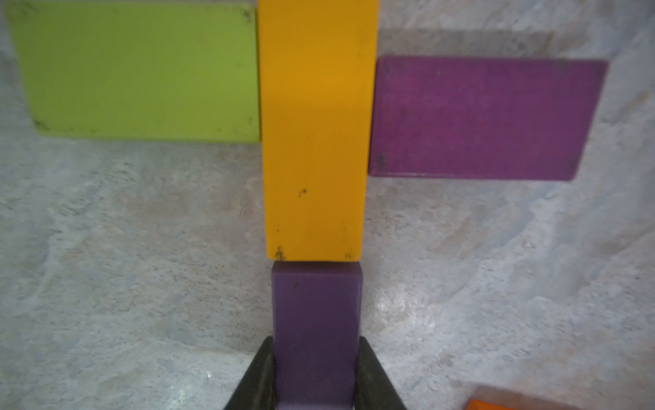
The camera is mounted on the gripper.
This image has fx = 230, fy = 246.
Operator: I want to know how far the yellow-orange block at (313, 135) is from the lime block at (142, 71).
A) 0.045 meters
B) 0.086 meters
C) 0.024 meters
Robot: A
Operator: I need the actual distance from the dark purple block at (315, 312) to the spot at pixel (504, 366), not the on-screen one.
A) 0.141 meters
B) 0.088 meters
C) 0.227 meters
Robot: B
Operator: What's the distance from my viewpoint to the dark purple block at (315, 312)?
A) 0.047 meters
B) 0.114 meters
C) 0.073 meters
D) 0.178 meters
Robot: C
